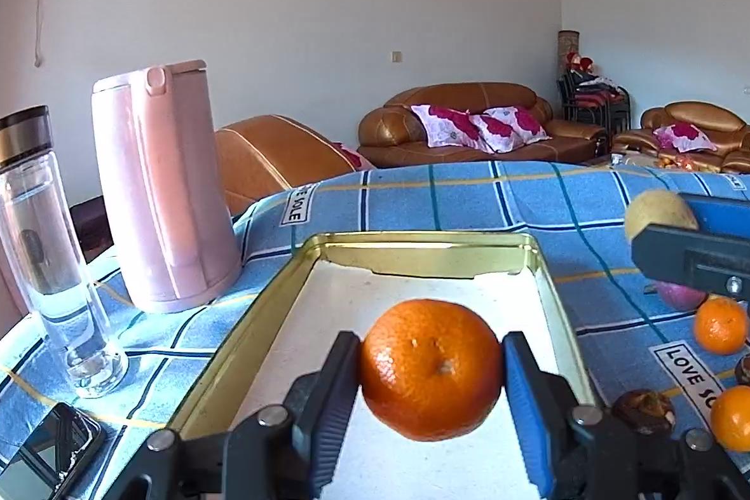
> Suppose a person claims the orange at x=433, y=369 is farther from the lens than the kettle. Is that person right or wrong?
wrong
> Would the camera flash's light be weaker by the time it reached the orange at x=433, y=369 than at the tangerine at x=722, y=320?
no
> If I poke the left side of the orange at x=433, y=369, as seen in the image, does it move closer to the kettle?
no
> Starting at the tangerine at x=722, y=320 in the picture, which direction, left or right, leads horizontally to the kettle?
left
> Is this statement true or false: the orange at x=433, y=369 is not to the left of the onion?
false
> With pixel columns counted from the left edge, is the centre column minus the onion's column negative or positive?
negative
